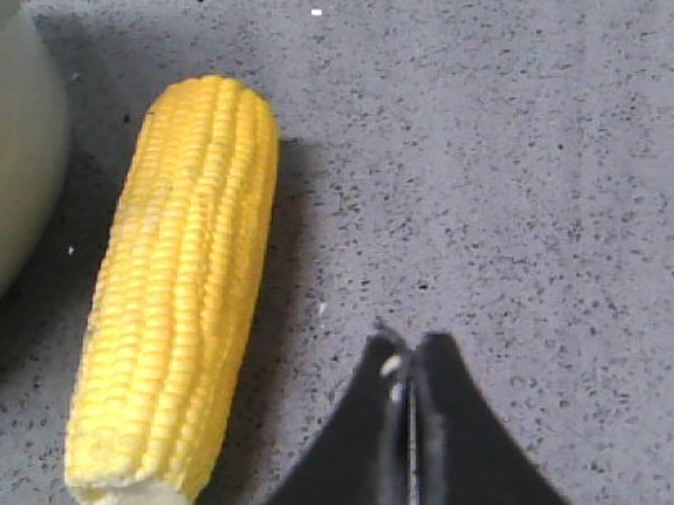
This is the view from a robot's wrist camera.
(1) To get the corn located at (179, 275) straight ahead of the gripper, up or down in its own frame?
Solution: Down
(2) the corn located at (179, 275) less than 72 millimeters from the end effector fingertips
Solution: No
